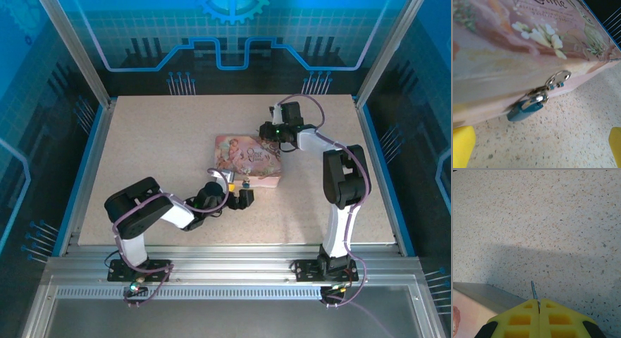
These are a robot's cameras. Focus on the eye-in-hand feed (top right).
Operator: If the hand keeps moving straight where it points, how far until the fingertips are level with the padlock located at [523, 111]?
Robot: 18 mm
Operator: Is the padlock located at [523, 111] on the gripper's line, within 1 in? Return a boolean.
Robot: True
